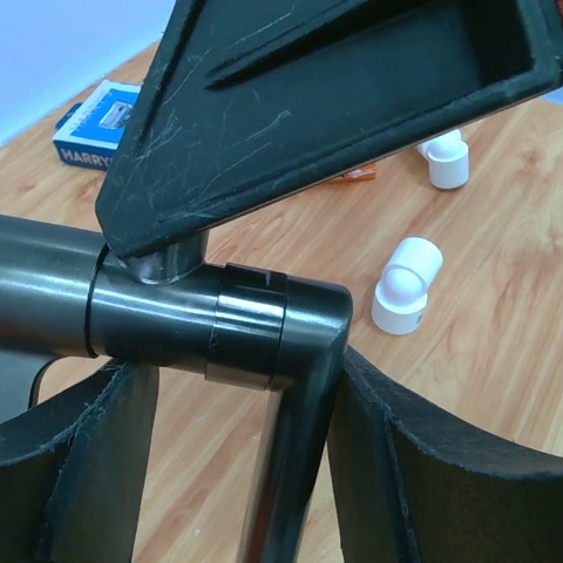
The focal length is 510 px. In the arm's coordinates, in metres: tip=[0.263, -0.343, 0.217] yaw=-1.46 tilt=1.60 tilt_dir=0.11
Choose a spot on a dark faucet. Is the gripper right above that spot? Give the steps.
Dark faucet: pixel (183, 311)
Where the gripper would land: (239, 345)
Error right in the image ≈ -0.008 m
Error up in the image ≈ -0.014 m (measured parallel to the ground, though from here the point appears above the landing spot)
Image right, in the arm's axes = (cos(yaw), sin(yaw)) = (cos(-1.46), sin(-1.46)) = (0.111, -0.994)
Image up, in the arm's axes = (-sin(yaw), cos(yaw)) = (0.994, 0.111)
Move = error right × image right + error up × image up = -0.008 × (0.111, -0.994) + (-0.014) × (0.994, 0.111) = (-0.015, 0.006) m
New position = tip + move = (0.263, -0.343) + (-0.015, 0.006) = (0.248, -0.337) m
Length of the move = √((-0.015)² + 0.006²) = 0.016 m
Lined up (within 0.02 m)? 0.016 < 0.02, so yes
